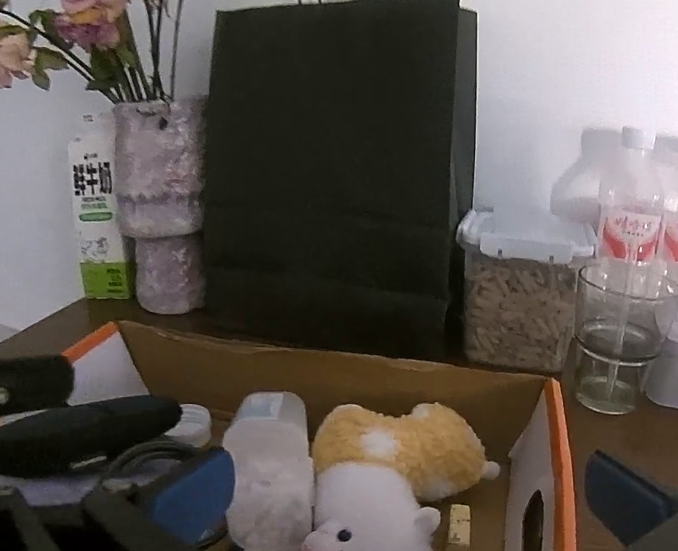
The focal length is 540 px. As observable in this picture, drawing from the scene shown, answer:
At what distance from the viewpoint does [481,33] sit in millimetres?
494

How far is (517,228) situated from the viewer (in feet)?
1.503

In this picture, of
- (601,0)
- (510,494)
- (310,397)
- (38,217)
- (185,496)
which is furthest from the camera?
(38,217)

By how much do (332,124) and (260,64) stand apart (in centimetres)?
9.7

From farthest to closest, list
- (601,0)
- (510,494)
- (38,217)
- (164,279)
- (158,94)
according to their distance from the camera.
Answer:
1. (38,217)
2. (164,279)
3. (158,94)
4. (601,0)
5. (510,494)

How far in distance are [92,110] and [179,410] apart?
553mm

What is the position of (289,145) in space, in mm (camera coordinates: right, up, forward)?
(-47, 119, 490)

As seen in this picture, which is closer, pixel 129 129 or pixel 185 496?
pixel 185 496

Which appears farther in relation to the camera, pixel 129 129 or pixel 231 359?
pixel 129 129

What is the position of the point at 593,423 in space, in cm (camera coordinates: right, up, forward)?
(20.1, -11.7, 38.4)

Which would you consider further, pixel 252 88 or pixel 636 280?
pixel 252 88

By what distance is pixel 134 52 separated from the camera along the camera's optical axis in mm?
499

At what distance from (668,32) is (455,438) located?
0.438 meters

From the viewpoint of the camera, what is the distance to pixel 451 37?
15.55 inches

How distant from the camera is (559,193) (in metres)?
0.513

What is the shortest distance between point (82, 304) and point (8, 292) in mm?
419

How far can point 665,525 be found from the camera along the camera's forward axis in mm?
65

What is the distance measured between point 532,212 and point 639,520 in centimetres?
46.7

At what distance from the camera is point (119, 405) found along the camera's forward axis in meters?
0.310

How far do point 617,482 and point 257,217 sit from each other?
456 mm

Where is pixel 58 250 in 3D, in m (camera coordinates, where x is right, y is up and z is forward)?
(-0.470, 0.049, 0.818)

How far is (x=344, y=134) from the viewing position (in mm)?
465

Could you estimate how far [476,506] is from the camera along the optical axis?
30.0 centimetres
